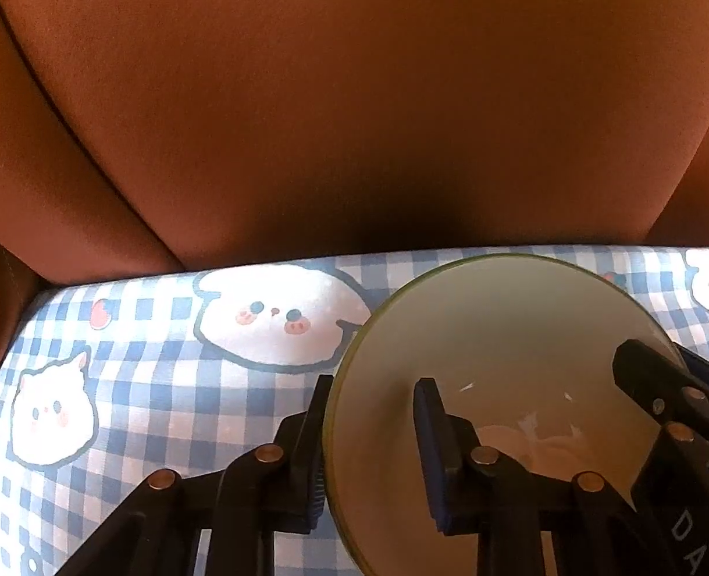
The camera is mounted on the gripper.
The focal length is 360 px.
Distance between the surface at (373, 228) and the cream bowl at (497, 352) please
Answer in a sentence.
Measured point to point, the surface at (373, 228) and the cream bowl at (497, 352) are 107 mm apart.
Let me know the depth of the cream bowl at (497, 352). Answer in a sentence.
The cream bowl at (497, 352) is at a depth of 119 mm.
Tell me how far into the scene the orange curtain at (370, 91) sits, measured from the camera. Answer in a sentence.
The range from the camera to the orange curtain at (370, 91) is 127 mm.
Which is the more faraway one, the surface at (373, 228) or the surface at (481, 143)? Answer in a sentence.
Of the surface at (373, 228) and the surface at (481, 143), the one sitting further away is the surface at (373, 228).
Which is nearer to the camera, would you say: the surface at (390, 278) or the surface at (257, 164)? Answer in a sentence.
Comparing the surface at (390, 278) with the surface at (257, 164), the nearer to the camera is the surface at (257, 164).
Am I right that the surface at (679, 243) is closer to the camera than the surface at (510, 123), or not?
nope
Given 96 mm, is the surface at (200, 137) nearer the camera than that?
nope
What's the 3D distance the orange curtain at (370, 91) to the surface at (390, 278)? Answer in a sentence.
The straight-line distance between the orange curtain at (370, 91) and the surface at (390, 278) is 104 mm.
